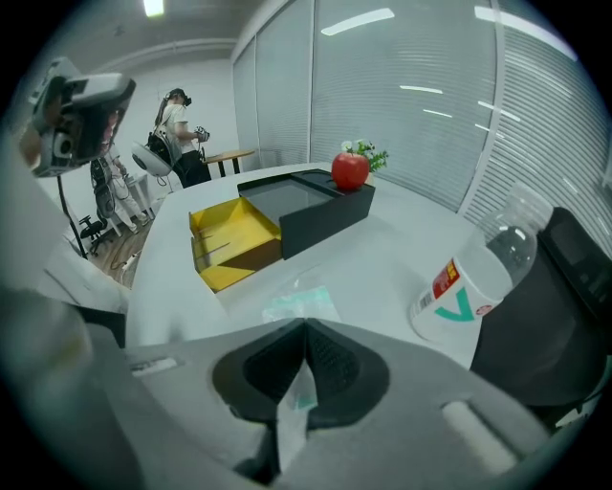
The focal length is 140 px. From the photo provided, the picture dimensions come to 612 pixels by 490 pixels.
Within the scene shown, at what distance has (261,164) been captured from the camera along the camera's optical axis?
1949 mm

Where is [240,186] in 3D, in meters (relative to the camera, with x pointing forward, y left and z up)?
(0.306, 0.158, 0.144)

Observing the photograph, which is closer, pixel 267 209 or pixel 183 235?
pixel 267 209

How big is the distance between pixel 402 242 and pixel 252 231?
1.071ft

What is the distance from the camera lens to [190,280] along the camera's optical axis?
19.7cm

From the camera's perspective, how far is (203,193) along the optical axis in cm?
47.6

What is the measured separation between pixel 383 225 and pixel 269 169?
0.679 metres

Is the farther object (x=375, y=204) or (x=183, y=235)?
(x=375, y=204)

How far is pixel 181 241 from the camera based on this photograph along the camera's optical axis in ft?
0.879

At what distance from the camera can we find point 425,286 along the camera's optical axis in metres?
0.202

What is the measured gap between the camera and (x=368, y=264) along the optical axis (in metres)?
0.238

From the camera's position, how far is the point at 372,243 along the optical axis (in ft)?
0.923

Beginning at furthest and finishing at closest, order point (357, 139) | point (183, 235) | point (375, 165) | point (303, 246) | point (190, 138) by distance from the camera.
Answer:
1. point (190, 138)
2. point (357, 139)
3. point (375, 165)
4. point (183, 235)
5. point (303, 246)

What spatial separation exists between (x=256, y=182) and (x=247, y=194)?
5.4cm

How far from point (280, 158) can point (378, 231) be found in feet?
5.231

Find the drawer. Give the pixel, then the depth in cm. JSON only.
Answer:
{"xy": [233, 239], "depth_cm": 27.0}

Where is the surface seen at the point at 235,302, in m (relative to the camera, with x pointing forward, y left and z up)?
(0.178, 0.099, -0.076)

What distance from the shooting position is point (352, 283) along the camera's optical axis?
20.8 centimetres
